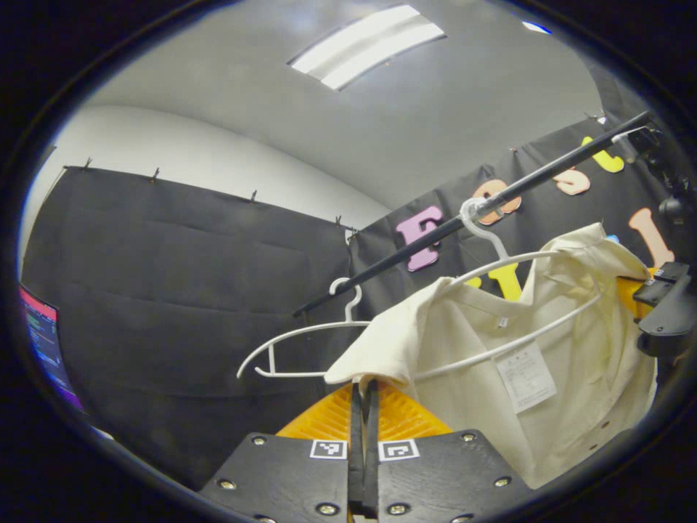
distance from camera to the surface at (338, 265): 136.2 centimetres
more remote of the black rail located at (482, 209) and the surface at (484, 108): the surface at (484, 108)
